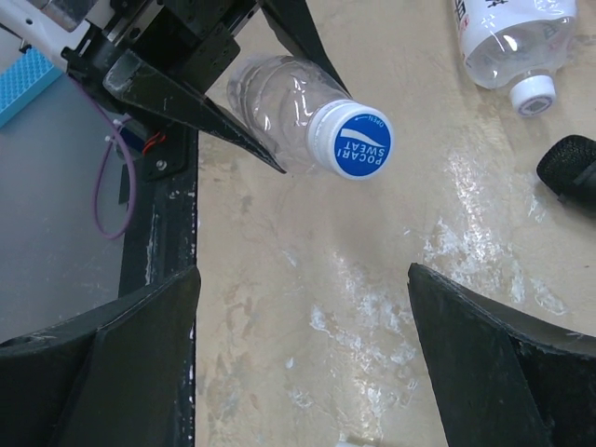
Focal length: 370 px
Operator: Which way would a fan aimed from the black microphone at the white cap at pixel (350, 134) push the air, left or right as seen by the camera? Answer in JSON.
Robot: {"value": "left"}
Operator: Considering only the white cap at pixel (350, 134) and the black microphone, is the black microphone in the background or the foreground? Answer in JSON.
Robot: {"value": "the background"}
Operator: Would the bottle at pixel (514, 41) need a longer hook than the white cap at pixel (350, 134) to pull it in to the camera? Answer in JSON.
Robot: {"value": "yes"}
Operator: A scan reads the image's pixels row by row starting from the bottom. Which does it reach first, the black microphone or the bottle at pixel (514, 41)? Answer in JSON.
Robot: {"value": "the black microphone"}
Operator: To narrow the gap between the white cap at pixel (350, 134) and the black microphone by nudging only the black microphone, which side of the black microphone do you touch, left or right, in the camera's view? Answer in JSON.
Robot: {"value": "right"}
